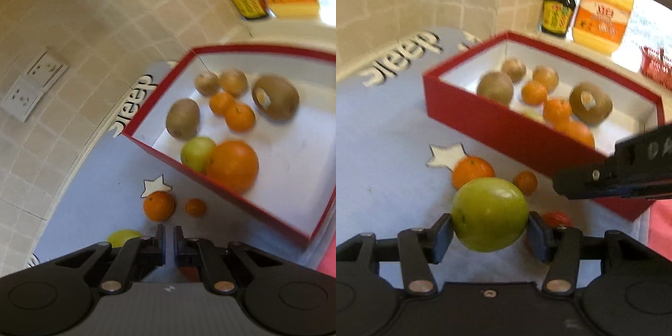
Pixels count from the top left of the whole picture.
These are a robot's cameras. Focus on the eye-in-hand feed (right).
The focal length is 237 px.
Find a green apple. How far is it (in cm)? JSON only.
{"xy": [490, 214], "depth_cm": 12.9}
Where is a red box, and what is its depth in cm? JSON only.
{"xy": [488, 125], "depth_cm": 26.2}
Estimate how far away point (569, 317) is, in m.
0.05
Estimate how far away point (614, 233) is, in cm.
8.8
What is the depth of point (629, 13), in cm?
44.1
